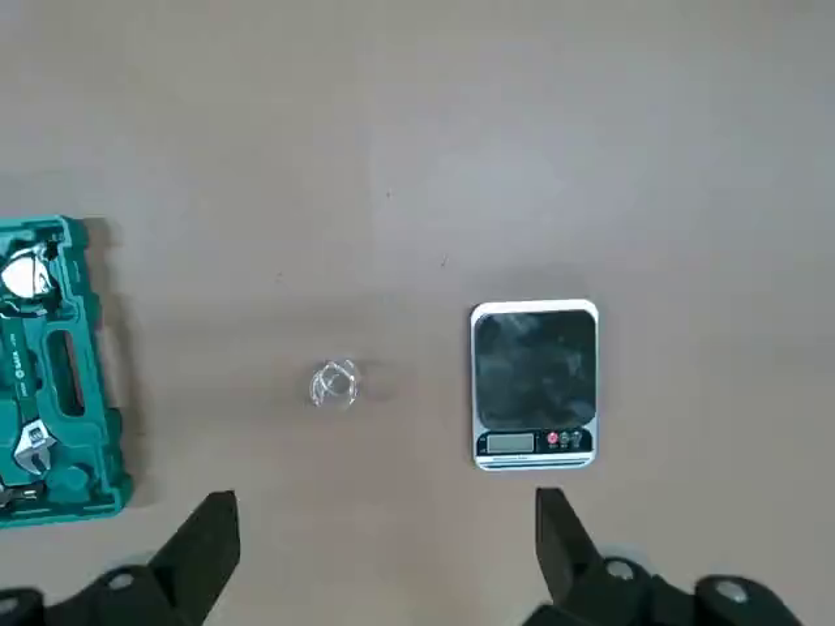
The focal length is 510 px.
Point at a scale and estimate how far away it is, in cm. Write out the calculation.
Location: (531, 348)
Opposite edges: (534, 301), (534, 467)
Span in the image = 467 - 301 = 166 px
Physical span ≈ 20.0 cm
Depth = focal length * physical span / span in the image = 510 * 20.0 / 166 = 61.4 cm
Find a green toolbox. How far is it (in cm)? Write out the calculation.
Location: (61, 470)
Opposite edges: (65, 218), (65, 521)
Span in the image = 521 - 218 = 303 px
Physical span ≈ 34.9 cm
Depth = focal length * physical span / span in the image = 510 * 34.9 / 303 = 58.7 cm
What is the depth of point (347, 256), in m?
0.584
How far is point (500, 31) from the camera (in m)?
0.549
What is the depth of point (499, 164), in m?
0.570
